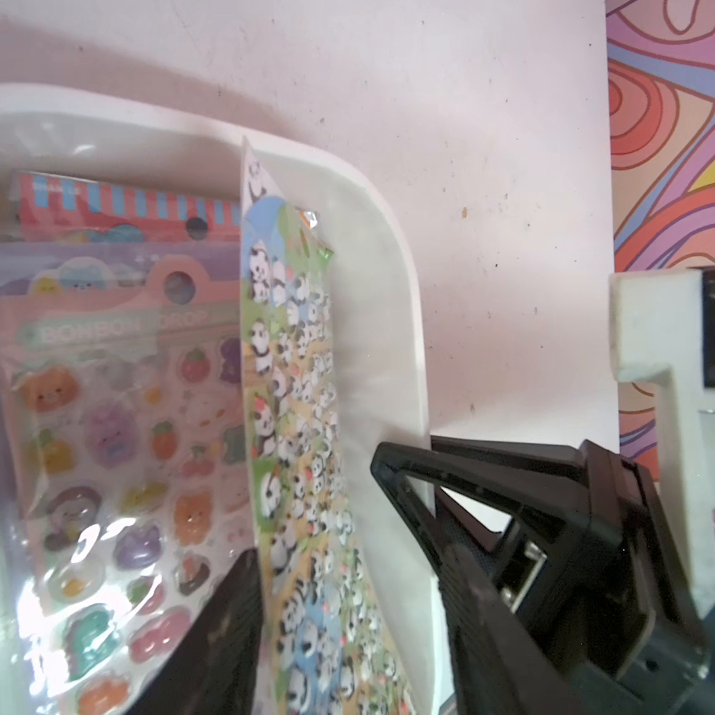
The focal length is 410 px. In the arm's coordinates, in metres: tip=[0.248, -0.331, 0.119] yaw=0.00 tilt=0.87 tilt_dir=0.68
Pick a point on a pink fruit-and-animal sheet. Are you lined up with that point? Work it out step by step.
Pink fruit-and-animal sheet: at (118, 423)
Going straight down, the gripper lands at: (305, 546)
Error right in the image: about -0.034 m
Error up in the image: about 0.029 m
Image right, in the arm's axes = (cos(yaw), sin(yaw)) = (cos(0.00), sin(0.00)) = (1.000, 0.000)
Image up, in the arm's axes = (-sin(yaw), cos(yaw)) = (0.000, 1.000)
Move = error right * image right + error up * image up = -0.034 * (1.000, 0.000) + 0.029 * (0.000, 1.000) = (-0.034, 0.029) m
New position = tip + move = (0.248, -0.331) + (-0.034, 0.029) = (0.214, -0.302) m
Distance to move = sqrt((-0.034)^2 + 0.029^2) = 0.045 m
Lined up (within 0.02 m)? 0.045 >= 0.02, so no
